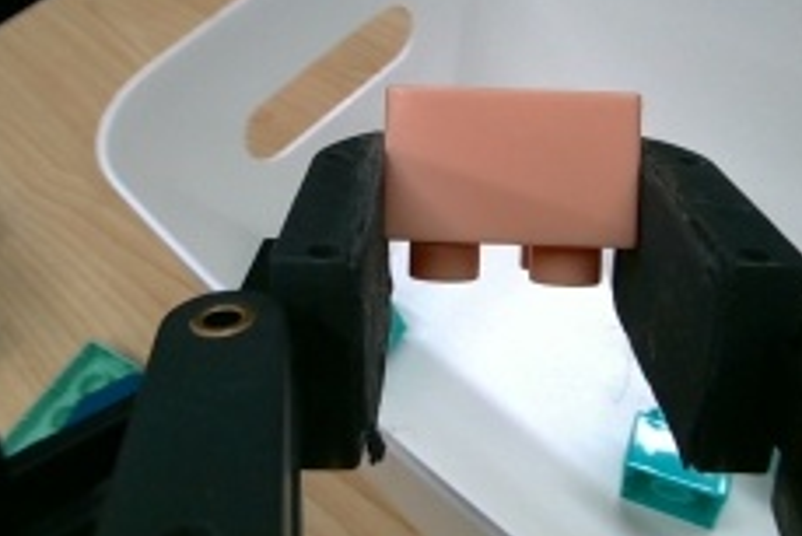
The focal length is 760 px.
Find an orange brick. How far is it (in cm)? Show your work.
Location: (509, 183)
Edges: (509, 242), (515, 88)
Apparent span = sqrt((515 - 509)**2 + (242 - 88)**2) = 154 px
Real span ~ 2.0 cm
Distance = focal length * real span / apparent span = 760 * 2.0 / 154 = 9.9 cm
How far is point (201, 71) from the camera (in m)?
0.238
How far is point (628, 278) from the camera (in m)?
0.100
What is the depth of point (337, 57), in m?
0.453
